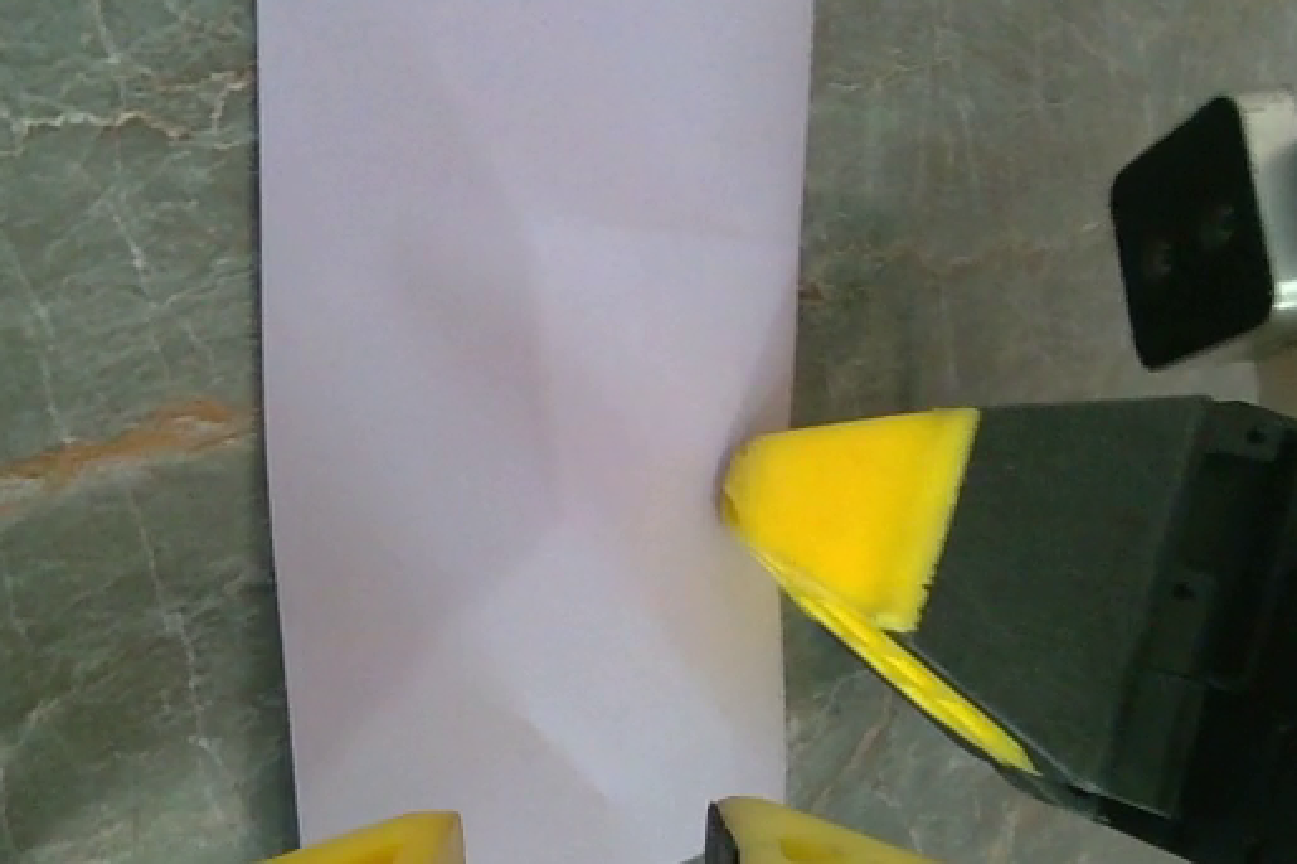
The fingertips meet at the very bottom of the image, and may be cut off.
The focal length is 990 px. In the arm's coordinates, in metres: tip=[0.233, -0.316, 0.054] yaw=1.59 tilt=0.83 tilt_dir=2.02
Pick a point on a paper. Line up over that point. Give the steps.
Paper: pixel (537, 89)
Spot straight below the gripper: (354, 739)
Gap right in the image ≈ 0.032 m
Gap up in the image ≈ 0.082 m
Image right, in the arm's axes = (cos(yaw), sin(yaw)) = (cos(1.59), sin(1.59)) = (-0.019, 1.000)
Image up, in the arm's axes = (-sin(yaw), cos(yaw)) = (-1.000, -0.019)
Move = gap right × image right + gap up × image up = 0.032 × (-0.019, 1.000) + 0.082 × (-1.000, -0.019) = (-0.083, 0.030) m
New position = tip + move = (0.233, -0.316) + (-0.083, 0.030) = (0.150, -0.286) m
Length of the move = √((-0.083)² + 0.030²) = 0.088 m
Already lined up (within 0.02 m)? 0.088 ≥ 0.02, so no
